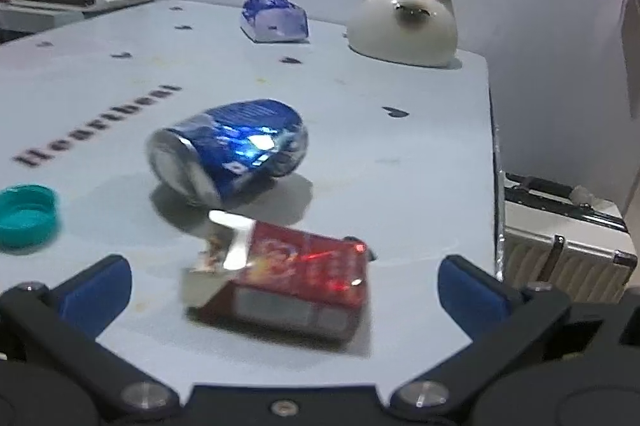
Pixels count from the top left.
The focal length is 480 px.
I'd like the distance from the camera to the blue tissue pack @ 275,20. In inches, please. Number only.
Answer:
28.3
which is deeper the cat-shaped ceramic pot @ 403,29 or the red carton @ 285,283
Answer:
cat-shaped ceramic pot
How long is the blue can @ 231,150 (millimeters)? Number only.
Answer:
103
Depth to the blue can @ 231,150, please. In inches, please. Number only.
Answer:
11.3
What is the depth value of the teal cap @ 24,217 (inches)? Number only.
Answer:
10.6
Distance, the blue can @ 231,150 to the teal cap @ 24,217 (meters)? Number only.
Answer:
0.144
